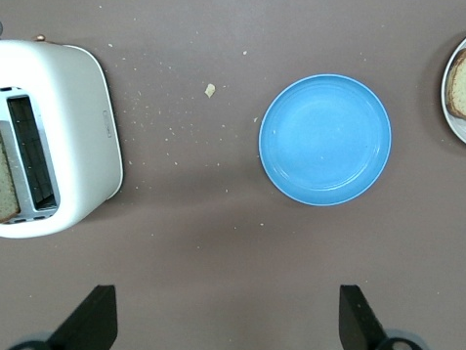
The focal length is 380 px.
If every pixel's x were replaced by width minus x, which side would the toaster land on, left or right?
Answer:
right
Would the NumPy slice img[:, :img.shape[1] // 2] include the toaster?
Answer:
yes
